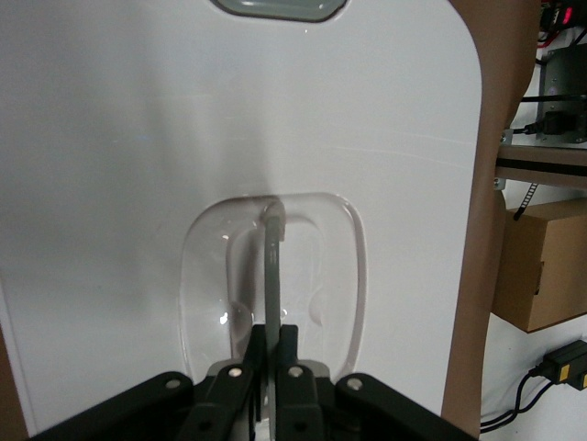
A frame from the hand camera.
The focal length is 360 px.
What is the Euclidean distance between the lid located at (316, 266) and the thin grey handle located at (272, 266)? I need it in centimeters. approx. 5.6 cm
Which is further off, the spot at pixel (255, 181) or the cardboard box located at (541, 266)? the cardboard box located at (541, 266)
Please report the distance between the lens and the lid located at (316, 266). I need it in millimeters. approx. 216 mm
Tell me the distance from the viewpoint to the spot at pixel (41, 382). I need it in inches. approx. 6.8 in
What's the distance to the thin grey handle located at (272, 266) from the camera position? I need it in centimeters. approx. 16.5 cm
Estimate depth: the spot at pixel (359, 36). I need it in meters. approx. 0.189 m
